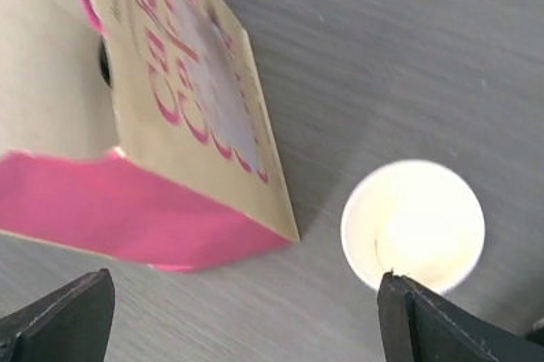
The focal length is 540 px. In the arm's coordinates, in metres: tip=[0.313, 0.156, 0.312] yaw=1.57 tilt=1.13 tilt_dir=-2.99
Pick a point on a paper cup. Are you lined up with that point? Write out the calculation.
Paper cup: pixel (413, 221)
Where the gripper would land, going straight down: (367, 325)
Offset right in the image ≈ 0.040 m
Offset up in the image ≈ 0.079 m
Image right, in the arm's axes = (cos(yaw), sin(yaw)) = (cos(1.57), sin(1.57)) = (0.001, 1.000)
Image up, in the arm's axes = (-sin(yaw), cos(yaw)) = (-1.000, 0.001)
Move = offset right * image right + offset up * image up = 0.040 * (0.001, 1.000) + 0.079 * (-1.000, 0.001) = (-0.079, 0.040) m
Target = tip + move = (0.313, 0.156) + (-0.079, 0.040) = (0.234, 0.196) m
Length of the move = sqrt((-0.079)^2 + 0.040^2) = 0.089 m
Lined up (within 0.02 m)? 0.089 >= 0.02, so no
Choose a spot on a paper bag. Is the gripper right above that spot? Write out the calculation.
Paper bag: pixel (152, 168)
Where the gripper would land, going straight down: (367, 325)
Offset right in the image ≈ -0.063 m
Offset up in the image ≈ 0.058 m
Image right, in the arm's axes = (cos(yaw), sin(yaw)) = (cos(1.57), sin(1.57)) = (0.001, 1.000)
Image up, in the arm's axes = (-sin(yaw), cos(yaw)) = (-1.000, 0.001)
Move = offset right * image right + offset up * image up = -0.063 * (0.001, 1.000) + 0.058 * (-1.000, 0.001) = (-0.058, -0.063) m
Target = tip + move = (0.313, 0.156) + (-0.058, -0.063) = (0.255, 0.093) m
Length of the move = sqrt((-0.058)^2 + (-0.063)^2) = 0.086 m
Lined up (within 0.02 m)? 0.086 >= 0.02, so no
